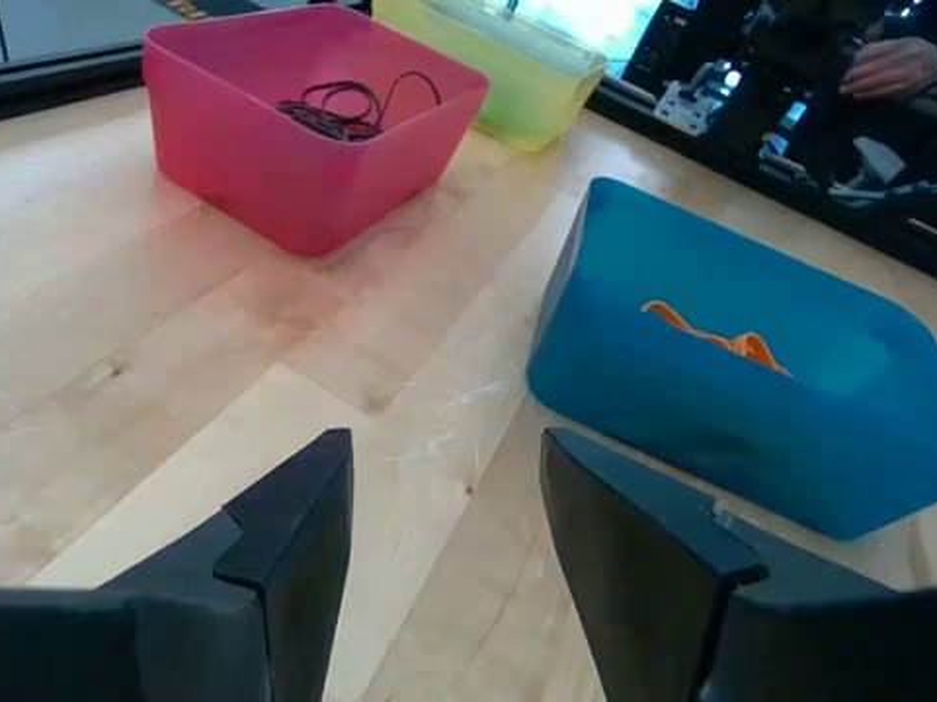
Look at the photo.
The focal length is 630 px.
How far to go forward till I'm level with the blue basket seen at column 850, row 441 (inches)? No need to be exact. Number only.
5
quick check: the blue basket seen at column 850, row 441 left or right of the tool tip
right
